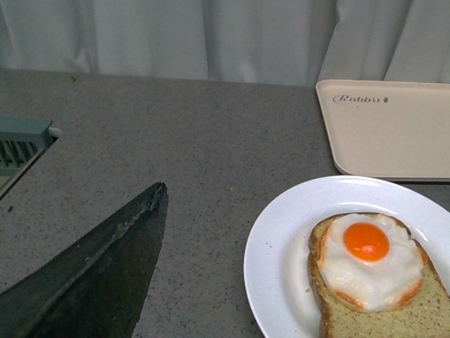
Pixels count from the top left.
### Is the plate at (278, 258) at a distance of less than 10 cm from the tips of the gripper fingers? Answer in JSON.
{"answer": false}

